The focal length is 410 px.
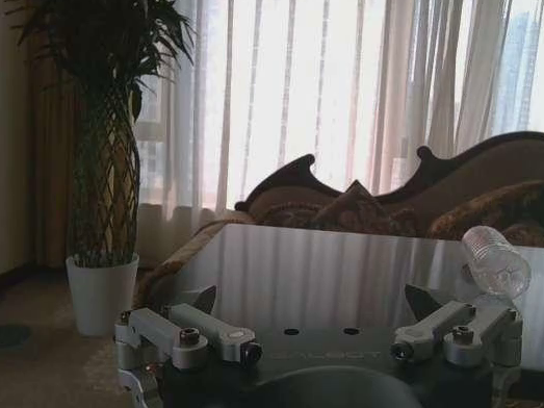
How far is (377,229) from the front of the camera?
1.661 m

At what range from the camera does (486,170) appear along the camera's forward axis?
190.9cm

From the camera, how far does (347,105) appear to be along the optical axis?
2559 millimetres

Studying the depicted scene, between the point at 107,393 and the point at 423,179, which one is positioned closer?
the point at 107,393

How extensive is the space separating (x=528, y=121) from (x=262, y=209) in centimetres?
183.5

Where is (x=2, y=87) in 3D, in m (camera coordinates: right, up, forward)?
(-1.543, 0.667, 2.400)

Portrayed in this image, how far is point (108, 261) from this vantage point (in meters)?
2.057

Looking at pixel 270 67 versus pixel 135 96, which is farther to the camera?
pixel 270 67

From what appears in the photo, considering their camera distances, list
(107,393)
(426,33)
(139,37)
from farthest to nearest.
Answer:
(426,33) → (139,37) → (107,393)

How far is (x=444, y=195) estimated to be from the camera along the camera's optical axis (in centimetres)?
194.5

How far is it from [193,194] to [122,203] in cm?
68.0

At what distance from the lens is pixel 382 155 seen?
8.451 ft

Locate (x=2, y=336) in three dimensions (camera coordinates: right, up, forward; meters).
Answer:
(-1.251, -0.617, 1.960)

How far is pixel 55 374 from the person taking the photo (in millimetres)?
1690

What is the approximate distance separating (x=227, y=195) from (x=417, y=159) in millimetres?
1249

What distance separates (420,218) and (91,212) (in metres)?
1.561

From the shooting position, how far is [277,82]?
101.24 inches

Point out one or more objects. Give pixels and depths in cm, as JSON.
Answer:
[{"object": "bottle", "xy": [496, 259], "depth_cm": 49.8}]
